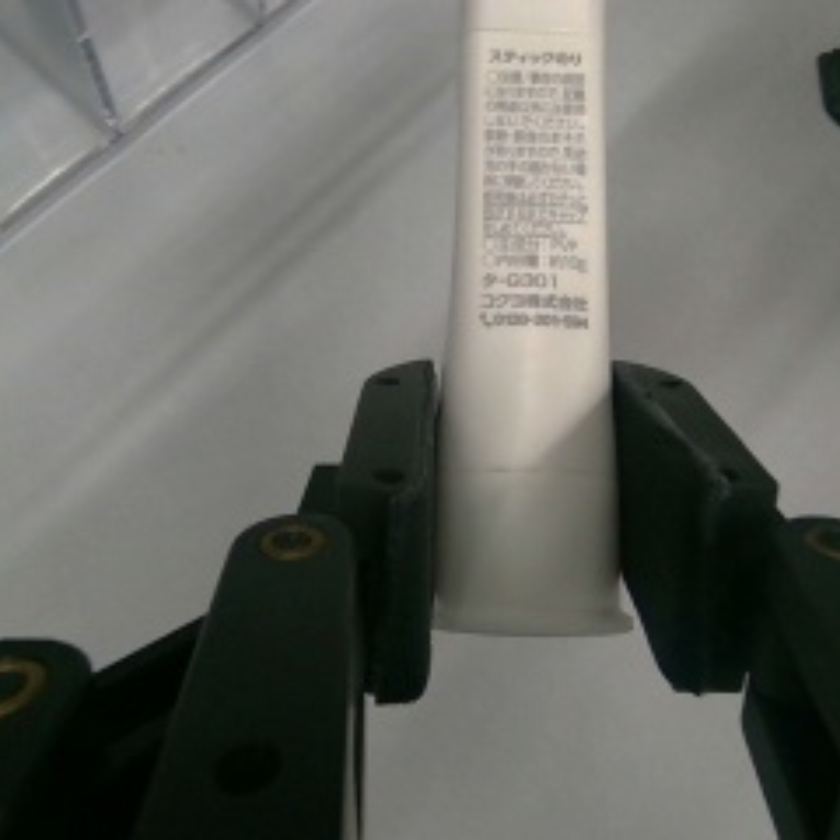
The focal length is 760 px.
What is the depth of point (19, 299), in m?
0.149
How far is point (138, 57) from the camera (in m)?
0.161
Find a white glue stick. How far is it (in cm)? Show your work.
Location: (526, 491)
Endpoints: (453, 316), (607, 316)
Span in pixels = 607 − 453 = 154 px
Physical span ≈ 1.9 cm
Distance from the camera = focal length × physical span / span in pixels = 760 × 1.9 / 154 = 9.4 cm
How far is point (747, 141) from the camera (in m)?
0.203
